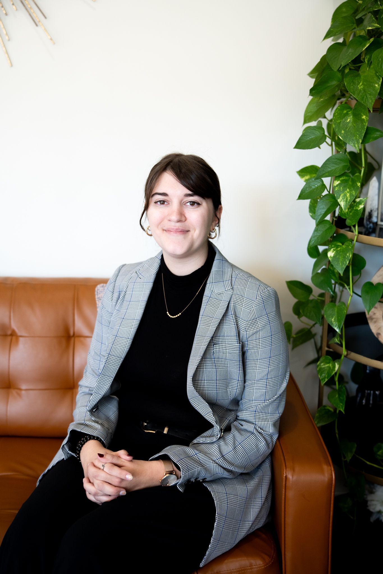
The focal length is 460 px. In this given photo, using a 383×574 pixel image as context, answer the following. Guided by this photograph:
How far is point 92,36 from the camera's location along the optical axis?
1724mm

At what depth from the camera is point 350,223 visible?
1.38 m

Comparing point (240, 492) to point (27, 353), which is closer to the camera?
point (240, 492)

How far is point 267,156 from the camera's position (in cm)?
182

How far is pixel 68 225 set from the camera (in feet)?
6.15

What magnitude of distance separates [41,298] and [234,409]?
82 centimetres

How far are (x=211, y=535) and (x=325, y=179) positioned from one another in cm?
129

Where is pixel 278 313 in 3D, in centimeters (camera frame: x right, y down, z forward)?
(25, 8, 131)

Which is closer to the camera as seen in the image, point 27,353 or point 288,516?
point 288,516

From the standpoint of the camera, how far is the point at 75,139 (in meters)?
1.80

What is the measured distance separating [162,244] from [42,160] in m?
0.81

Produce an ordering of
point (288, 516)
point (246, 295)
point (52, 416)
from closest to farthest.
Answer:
point (288, 516) → point (246, 295) → point (52, 416)

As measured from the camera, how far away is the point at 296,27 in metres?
1.73

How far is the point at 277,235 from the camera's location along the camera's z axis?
1892 millimetres

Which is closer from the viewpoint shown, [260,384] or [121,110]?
[260,384]

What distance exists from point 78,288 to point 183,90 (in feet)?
2.82

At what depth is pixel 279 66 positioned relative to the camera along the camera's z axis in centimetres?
176

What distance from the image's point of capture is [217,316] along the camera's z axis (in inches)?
50.6

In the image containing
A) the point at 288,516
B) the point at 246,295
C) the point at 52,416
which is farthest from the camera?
the point at 52,416

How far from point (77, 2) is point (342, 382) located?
1685 millimetres

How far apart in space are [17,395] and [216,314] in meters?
0.84

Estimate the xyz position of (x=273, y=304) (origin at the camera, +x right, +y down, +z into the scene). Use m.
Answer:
(0.23, 0.05, 1.30)

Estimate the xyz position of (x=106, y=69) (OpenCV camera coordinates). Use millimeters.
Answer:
(-324, -832, 1750)
